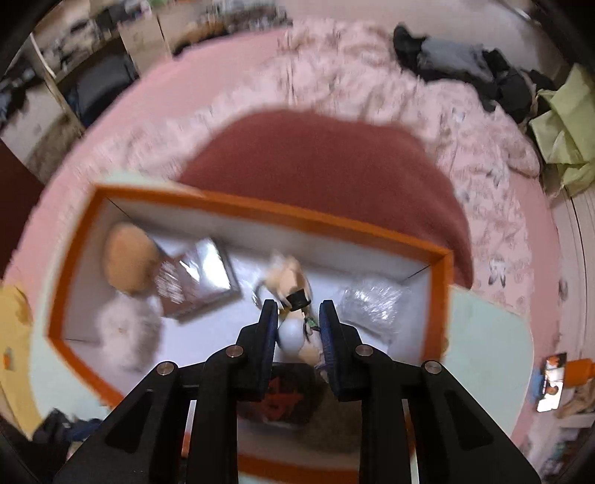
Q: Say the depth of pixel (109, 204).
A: 5.2 inches
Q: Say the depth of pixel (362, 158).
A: 7.1 inches
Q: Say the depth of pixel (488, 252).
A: 12.5 inches
